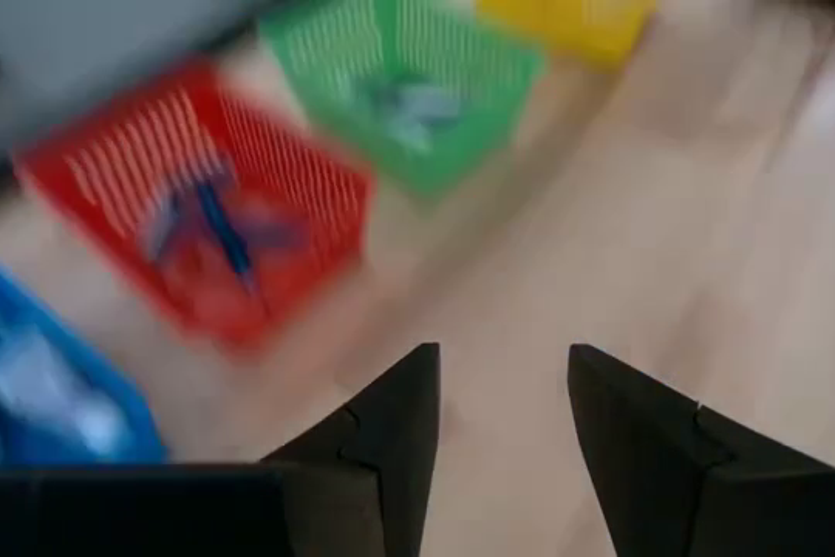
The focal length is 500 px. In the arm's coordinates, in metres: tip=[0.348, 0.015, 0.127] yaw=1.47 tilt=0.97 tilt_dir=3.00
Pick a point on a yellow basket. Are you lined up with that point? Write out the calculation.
Yellow basket: at (593, 28)
Where the gripper would land if it went straight down: (464, 505)
Gap right in the image ~ 0.092 m
Gap up in the image ~ 0.322 m
Image right, in the arm's axes = (cos(yaw), sin(yaw)) = (cos(1.47), sin(1.47)) = (0.101, 0.995)
Image up, in the arm's axes = (-sin(yaw), cos(yaw)) = (-0.995, 0.101)
Move = gap right * image right + gap up * image up = 0.092 * (0.101, 0.995) + 0.322 * (-0.995, 0.101) = (-0.311, 0.124) m
Target = tip + move = (0.348, 0.015) + (-0.311, 0.124) = (0.037, 0.139) m
Distance to move = sqrt((-0.311)**2 + 0.124**2) = 0.335 m
Lined up (within 0.02 m)? 0.335 >= 0.02, so no
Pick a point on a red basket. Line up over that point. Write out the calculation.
Red basket: at (102, 169)
Where the gripper would land if it went straight down: (464, 505)
Gap right in the image ~ -0.207 m
Gap up in the image ~ 0.165 m
Image right, in the arm's axes = (cos(yaw), sin(yaw)) = (cos(1.47), sin(1.47)) = (0.101, 0.995)
Image up, in the arm's axes = (-sin(yaw), cos(yaw)) = (-0.995, 0.101)
Move = gap right * image right + gap up * image up = -0.207 * (0.101, 0.995) + 0.165 * (-0.995, 0.101) = (-0.185, -0.189) m
Target = tip + move = (0.348, 0.015) + (-0.185, -0.189) = (0.163, -0.174) m
Distance to move = sqrt((-0.185)**2 + (-0.189)**2) = 0.264 m
Lined up to begin with (within 0.02 m)? 0.264 >= 0.02, so no
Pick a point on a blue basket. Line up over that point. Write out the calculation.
Blue basket: at (36, 447)
Where the gripper would land if it went straight down: (464, 505)
Gap right in the image ~ -0.196 m
Gap up in the image ~ 0.021 m
Image right, in the arm's axes = (cos(yaw), sin(yaw)) = (cos(1.47), sin(1.47)) = (0.101, 0.995)
Image up, in the arm's axes = (-sin(yaw), cos(yaw)) = (-0.995, 0.101)
Move = gap right * image right + gap up * image up = -0.196 * (0.101, 0.995) + 0.021 * (-0.995, 0.101) = (-0.041, -0.193) m
Target = tip + move = (0.348, 0.015) + (-0.041, -0.193) = (0.307, -0.178) m
Distance to move = sqrt((-0.041)**2 + (-0.193)**2) = 0.197 m
Lined up to begin with (within 0.02 m)? 0.197 >= 0.02, so no
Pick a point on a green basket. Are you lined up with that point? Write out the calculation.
Green basket: at (342, 41)
Where the gripper would land if it went straight down: (464, 505)
Gap right in the image ~ -0.091 m
Gap up in the image ~ 0.301 m
Image right, in the arm's axes = (cos(yaw), sin(yaw)) = (cos(1.47), sin(1.47)) = (0.101, 0.995)
Image up, in the arm's axes = (-sin(yaw), cos(yaw)) = (-0.995, 0.101)
Move = gap right * image right + gap up * image up = -0.091 * (0.101, 0.995) + 0.301 * (-0.995, 0.101) = (-0.309, -0.060) m
Target = tip + move = (0.348, 0.015) + (-0.309, -0.060) = (0.039, -0.045) m
Distance to move = sqrt((-0.309)**2 + (-0.060)**2) = 0.315 m
Lined up (within 0.02 m)? 0.315 >= 0.02, so no
